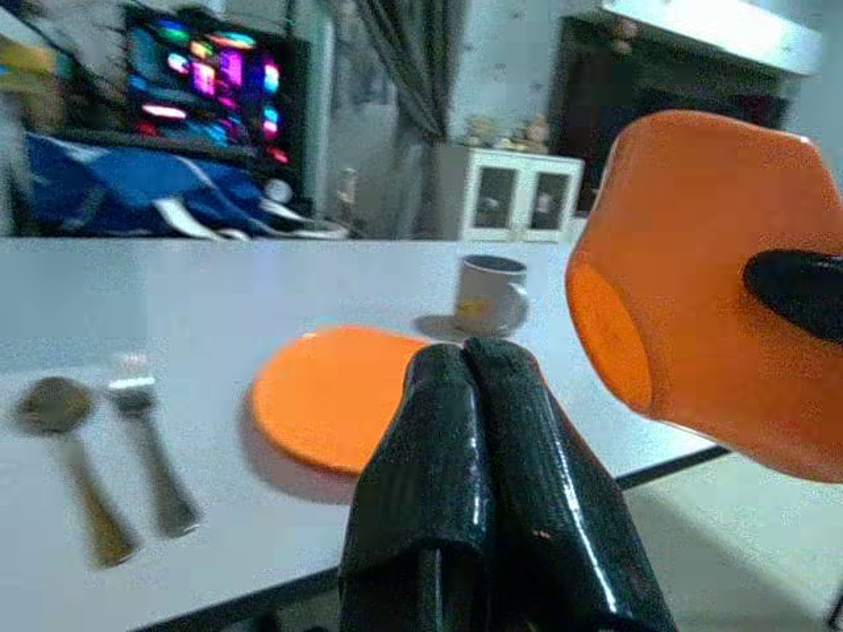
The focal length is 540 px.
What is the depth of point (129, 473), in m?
0.323
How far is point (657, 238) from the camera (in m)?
0.227
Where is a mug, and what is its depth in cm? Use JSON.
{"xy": [493, 303], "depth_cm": 60.0}
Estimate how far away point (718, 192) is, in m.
0.214
